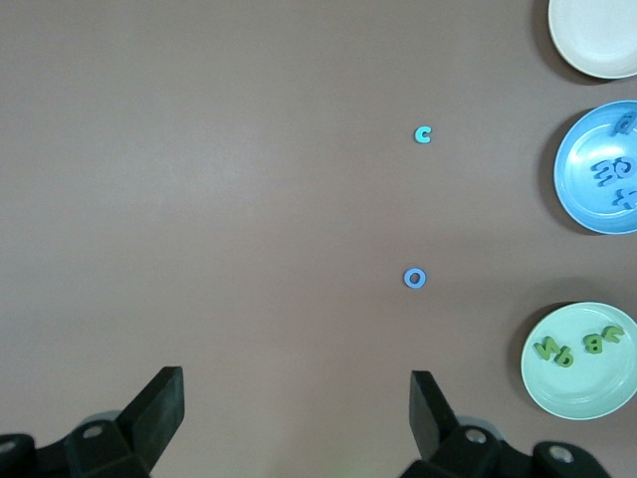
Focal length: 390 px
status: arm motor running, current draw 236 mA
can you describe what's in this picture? a plain surface with a couple of loose blue letters, three plates along the right side, some of them holding more letters, and black gripper fingers at the bottom.
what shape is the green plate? the green plate is round.
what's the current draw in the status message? 236 mA
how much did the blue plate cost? i can't tell the price of the blue plate from a photo.
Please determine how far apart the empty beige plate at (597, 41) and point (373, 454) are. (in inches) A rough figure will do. 30 inches
